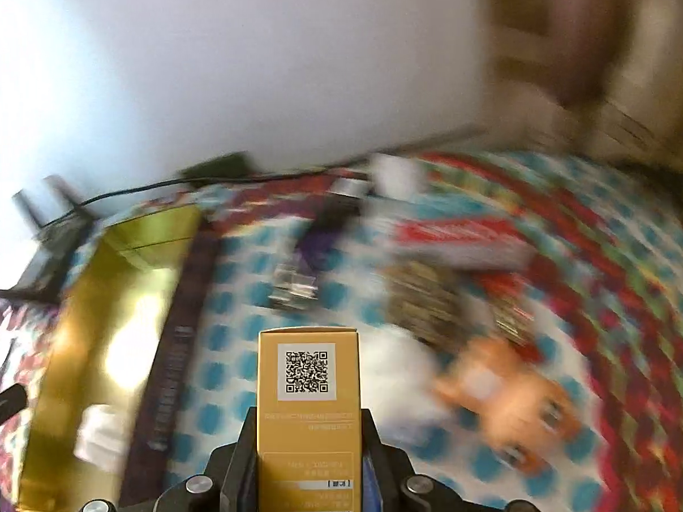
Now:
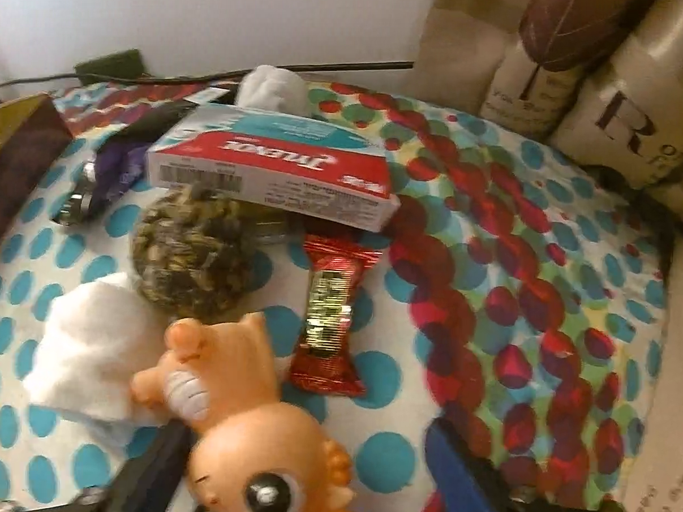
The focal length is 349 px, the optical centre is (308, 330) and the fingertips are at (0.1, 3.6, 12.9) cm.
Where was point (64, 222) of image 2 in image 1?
[278, 306]
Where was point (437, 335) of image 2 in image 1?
[567, 315]
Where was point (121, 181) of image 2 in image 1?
[317, 266]
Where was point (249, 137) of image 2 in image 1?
[427, 221]
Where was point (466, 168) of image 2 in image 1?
[540, 198]
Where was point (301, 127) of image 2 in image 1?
[443, 204]
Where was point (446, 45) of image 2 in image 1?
[498, 108]
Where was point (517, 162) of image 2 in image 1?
[567, 180]
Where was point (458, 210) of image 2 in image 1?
[548, 232]
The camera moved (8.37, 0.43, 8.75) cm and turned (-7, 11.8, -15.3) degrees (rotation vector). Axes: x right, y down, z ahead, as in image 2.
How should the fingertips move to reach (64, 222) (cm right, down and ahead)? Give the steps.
Match in image 1: (278, 306)
Lens distortion: too large to triangulate
Estimated depth ≈ 16.2 cm
Right of the camera ≈ -14.5 cm
Down from the camera ≈ -6.4 cm
From the fingertips = (right, down, depth) - fingertips = (-14.5, -6.4, 16.2) - (0.1, 3.6, 12.9) = (-14.6, -10.0, 3.3) cm
Would the fingertips close on that exact spot? no
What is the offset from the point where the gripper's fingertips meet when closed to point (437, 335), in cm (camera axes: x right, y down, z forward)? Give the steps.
Match in image 1: (567, 315)
Lens distortion: too large to triangulate
Estimated depth ≈ 14.4 cm
Right of the camera ≈ 5.6 cm
Down from the camera ≈ 0.2 cm
From the fingertips = (right, down, depth) - fingertips = (5.6, 0.2, 14.4) - (0.1, 3.6, 12.9) = (5.5, -3.4, 1.5) cm
Would the fingertips close on that exact spot? no
